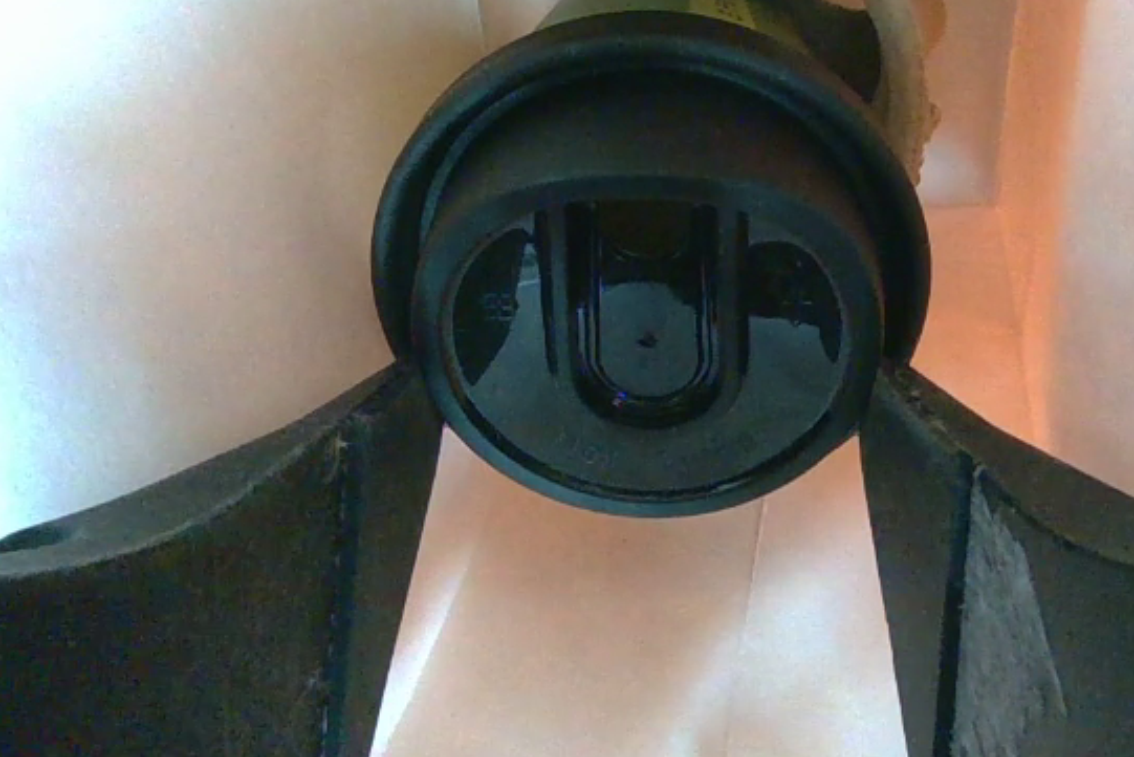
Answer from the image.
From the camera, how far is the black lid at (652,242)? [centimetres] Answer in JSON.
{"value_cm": 13.2}
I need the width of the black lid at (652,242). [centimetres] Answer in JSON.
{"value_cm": 7.7}
